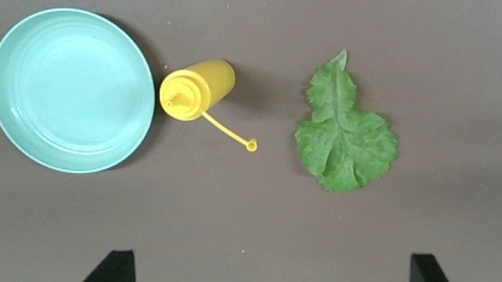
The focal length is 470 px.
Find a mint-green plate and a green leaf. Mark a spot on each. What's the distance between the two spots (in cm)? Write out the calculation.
Mint-green plate: at (71, 85), depth ≈ 56.6 cm
Green leaf: at (346, 145), depth ≈ 56.6 cm
Difference in the image plane ≈ 34.1 cm
Depth difference = 56.6 − 56.6 = 0.0 cm
Total distance = √(difference in the image plane² + depth difference²) = √(34.1² + 0.0²) = 34.1 cm
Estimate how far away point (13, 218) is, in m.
0.61
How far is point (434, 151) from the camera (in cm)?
57.4
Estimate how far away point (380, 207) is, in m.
0.59
